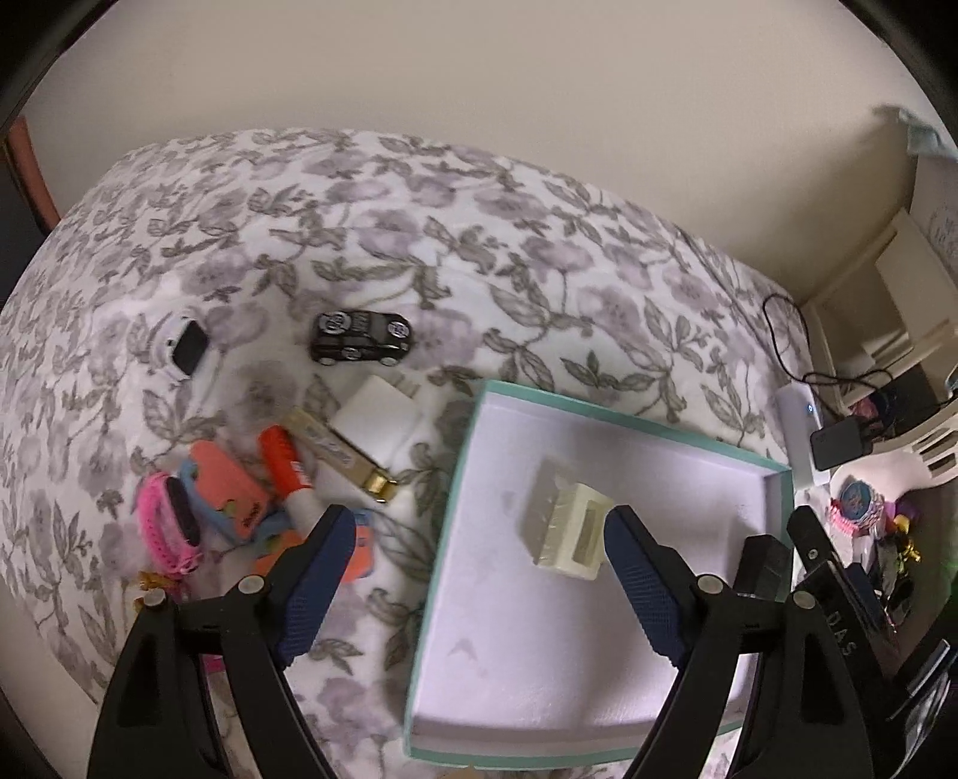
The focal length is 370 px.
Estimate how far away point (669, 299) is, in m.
0.32
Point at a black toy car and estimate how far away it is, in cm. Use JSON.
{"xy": [344, 336], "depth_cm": 22.2}
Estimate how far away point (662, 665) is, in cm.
19.2
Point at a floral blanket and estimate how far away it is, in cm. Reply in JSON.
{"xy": [520, 271], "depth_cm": 29.5}
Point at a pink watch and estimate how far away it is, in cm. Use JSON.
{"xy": [181, 531], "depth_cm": 15.4}
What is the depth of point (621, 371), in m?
0.28
